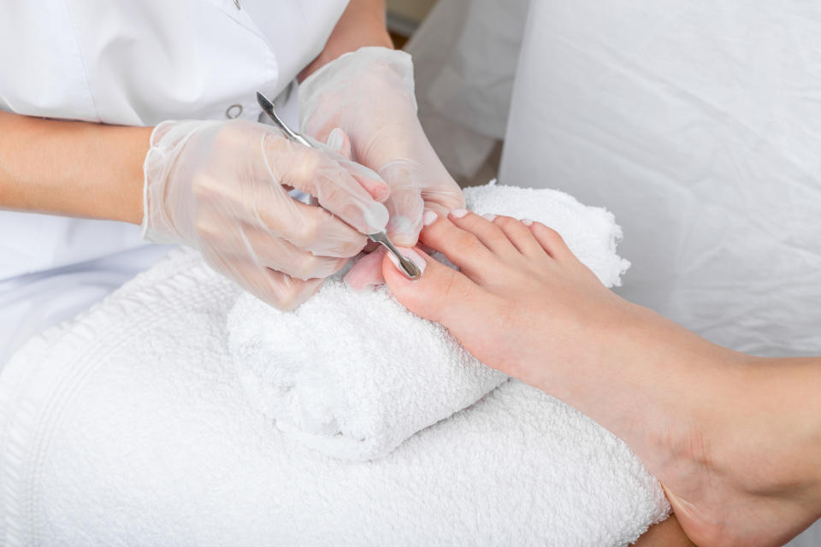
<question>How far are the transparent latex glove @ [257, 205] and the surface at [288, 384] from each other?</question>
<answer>It comes to 12.3 centimeters.</answer>
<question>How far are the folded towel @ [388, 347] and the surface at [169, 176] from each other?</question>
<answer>It comes to 19.8 centimeters.</answer>
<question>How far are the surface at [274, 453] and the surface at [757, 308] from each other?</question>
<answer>It comes to 48.5 centimeters.</answer>
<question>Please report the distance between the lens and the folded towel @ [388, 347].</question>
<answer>Roughly 67.3 centimeters.</answer>
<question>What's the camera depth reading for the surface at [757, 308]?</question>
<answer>It's about 91.7 centimeters away.</answer>
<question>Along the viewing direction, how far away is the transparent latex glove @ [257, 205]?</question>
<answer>Depth: 68.0 centimeters.</answer>
